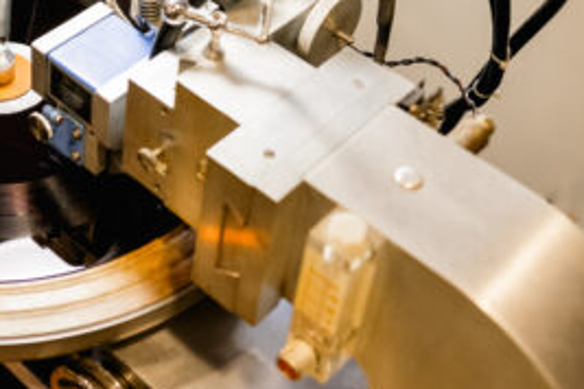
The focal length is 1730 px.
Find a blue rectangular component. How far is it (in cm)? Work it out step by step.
Location: (101, 53)
Opposite edges: (51, 71), (152, 33)
Size in the image = sqrt((152 - 51)**2 + (71 - 33)**2) = 108 px
Physical size ~ 7.6 cm
Depth = focal length * physical size / size in the image = 1730 * 7.6 / 108 = 121.7 cm
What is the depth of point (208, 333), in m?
1.203
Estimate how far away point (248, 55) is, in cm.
113.0
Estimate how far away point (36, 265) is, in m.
1.245
